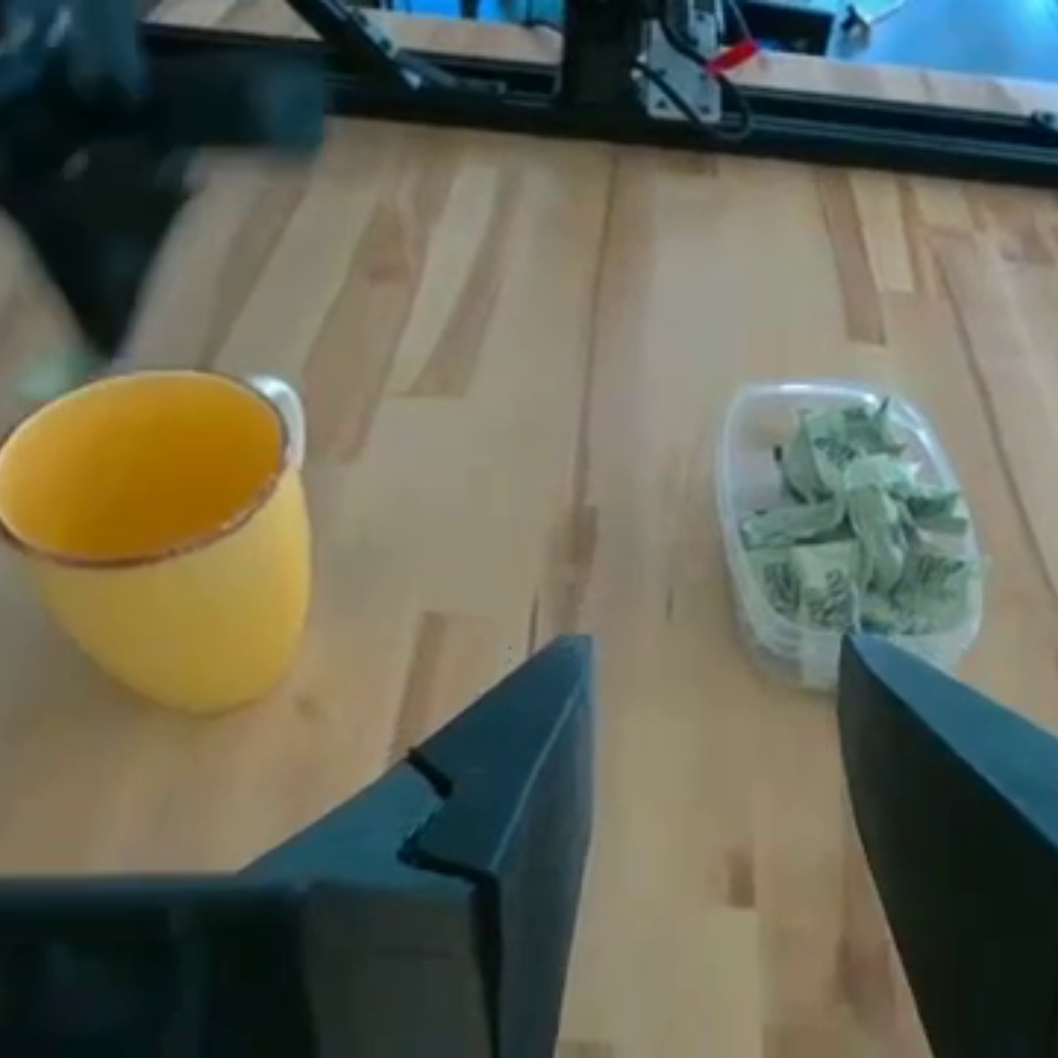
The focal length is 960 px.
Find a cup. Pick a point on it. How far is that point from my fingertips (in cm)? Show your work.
Where the fingertips would meet: at (737, 687), depth ≈ 10.9 cm
Cup: at (145, 495), depth ≈ 33.4 cm
Ahead = object depth − fingertip depth = 33.4 − 10.9 = 22.5 cm
Right of the fingertips ≈ -18.6 cm
Down from the fingertips ≈ -2.9 cm
Distance = √(ahead² + right² + down²) = √(22.5² + (-18.6)² + (-2.9)²) = 29.3 cm
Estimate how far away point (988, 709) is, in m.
0.085
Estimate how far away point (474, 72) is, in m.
0.687
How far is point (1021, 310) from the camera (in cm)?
57.3
